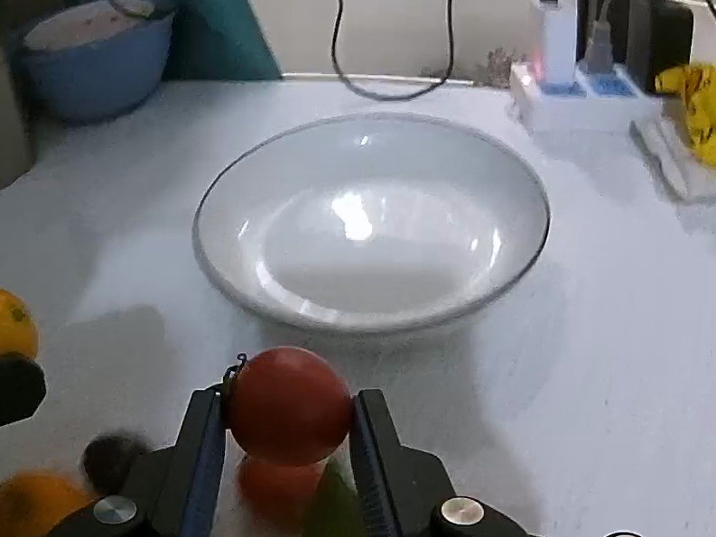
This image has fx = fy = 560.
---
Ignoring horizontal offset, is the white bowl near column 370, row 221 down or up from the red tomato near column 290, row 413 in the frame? Up
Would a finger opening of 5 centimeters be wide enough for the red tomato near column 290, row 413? Yes
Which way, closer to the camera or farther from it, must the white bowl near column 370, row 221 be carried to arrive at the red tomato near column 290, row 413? Closer
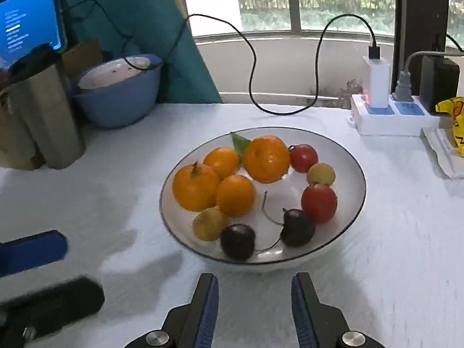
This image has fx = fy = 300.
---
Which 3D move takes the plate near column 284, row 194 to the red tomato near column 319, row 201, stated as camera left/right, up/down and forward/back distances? Right 2.4 centimeters, down 0.6 centimeters, back 4.5 centimeters
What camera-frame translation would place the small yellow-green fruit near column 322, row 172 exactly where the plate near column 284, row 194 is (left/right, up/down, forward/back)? Left 3.3 centimeters, down 1.9 centimeters, forward 1.4 centimeters
